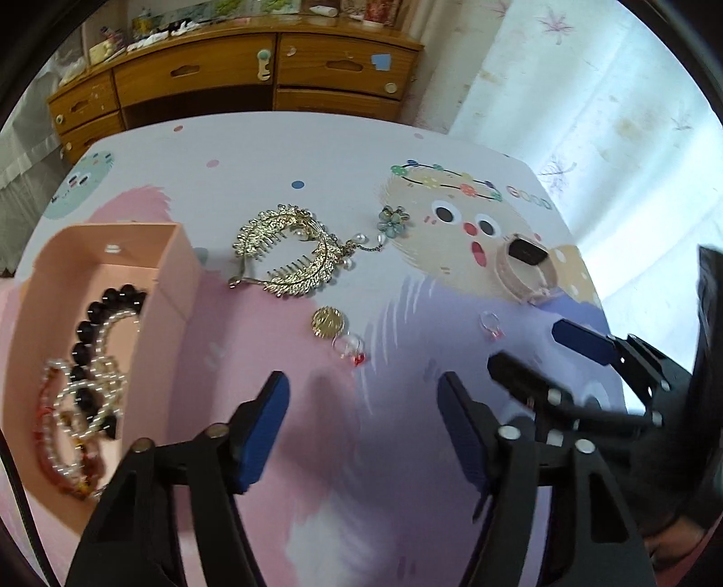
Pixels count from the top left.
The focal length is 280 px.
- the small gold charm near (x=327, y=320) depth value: 16.1 centimetres
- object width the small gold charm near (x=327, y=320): 1.9 centimetres
